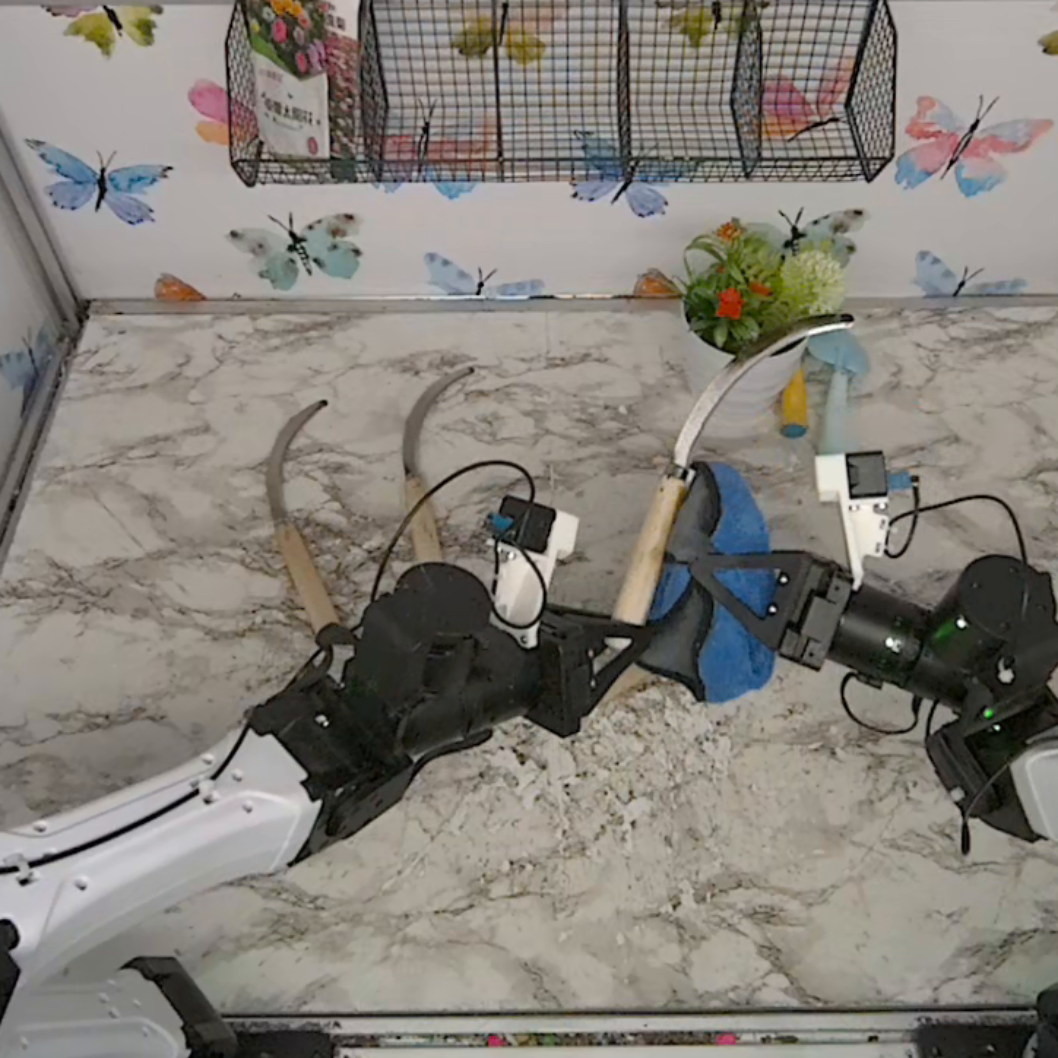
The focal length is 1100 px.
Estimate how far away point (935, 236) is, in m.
1.189
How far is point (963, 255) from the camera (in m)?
1.212
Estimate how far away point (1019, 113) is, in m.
1.096
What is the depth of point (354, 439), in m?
1.119
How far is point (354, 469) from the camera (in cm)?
109.7
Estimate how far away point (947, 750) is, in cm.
68.5
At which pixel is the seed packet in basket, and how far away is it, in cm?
(301, 21), 89.2 cm
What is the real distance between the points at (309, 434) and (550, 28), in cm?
46.1
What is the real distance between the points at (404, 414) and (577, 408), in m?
0.180
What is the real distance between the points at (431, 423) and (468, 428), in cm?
3.9
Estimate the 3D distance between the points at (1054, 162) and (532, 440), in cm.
60.5
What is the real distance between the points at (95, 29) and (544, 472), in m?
0.589
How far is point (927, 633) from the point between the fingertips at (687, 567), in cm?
16.0
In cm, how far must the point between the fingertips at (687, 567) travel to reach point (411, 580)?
21.8
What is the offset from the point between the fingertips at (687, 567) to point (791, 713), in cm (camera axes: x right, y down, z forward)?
11.1, 14.8, 17.2
